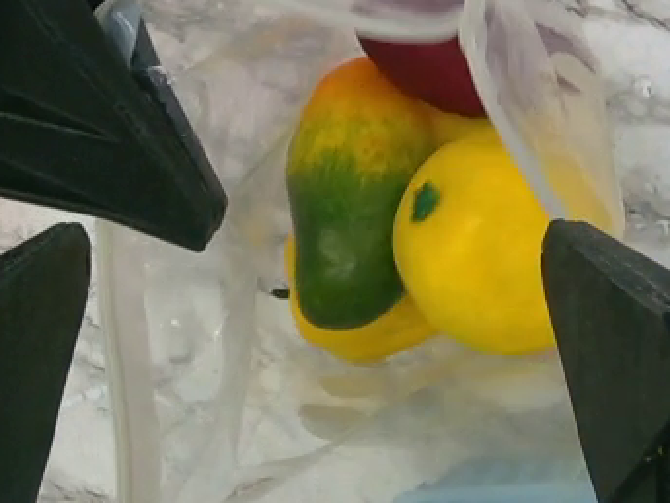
Ignoring sideways offset, the bag located at (271, 453) is ahead of the fingertips along the gripper's axis by 2.3 inches.
With respect to the gripper tips, the lateral displacement of the bag located at (271, 453) is 1.4 inches left.
